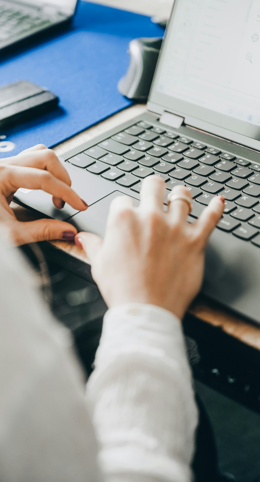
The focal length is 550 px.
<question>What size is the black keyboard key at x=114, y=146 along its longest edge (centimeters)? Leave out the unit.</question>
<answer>2.9</answer>
